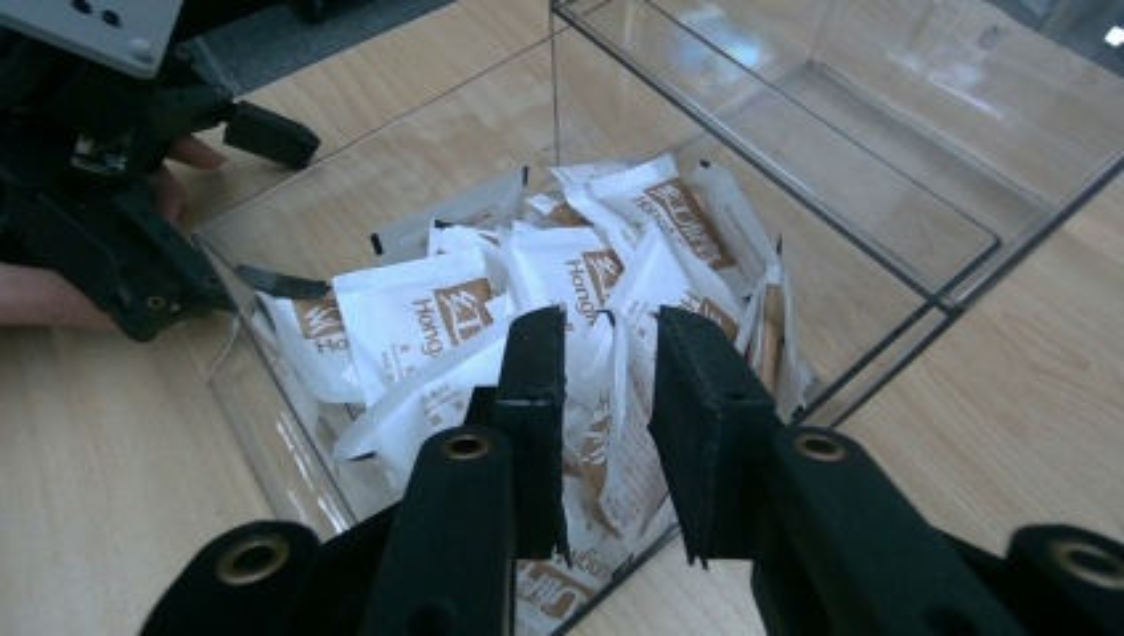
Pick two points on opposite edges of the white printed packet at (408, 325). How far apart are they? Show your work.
True size ≈ 4.4 cm
Edge pixels: (351, 341), (487, 304)
Apparent size = √((487 - 351)² + (341 - 304)²) = 141 px
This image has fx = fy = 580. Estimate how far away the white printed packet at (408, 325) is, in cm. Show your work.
Distance = focal length × true size / apparent size = 580 × 4.4 / 141 = 18.1 cm
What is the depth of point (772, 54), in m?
0.33
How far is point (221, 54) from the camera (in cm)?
120.9
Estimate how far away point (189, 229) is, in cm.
28.8
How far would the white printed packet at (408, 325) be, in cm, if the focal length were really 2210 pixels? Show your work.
Distance = focal length × true size / apparent size = 2210 × 4.4 / 141 = 69.0 cm
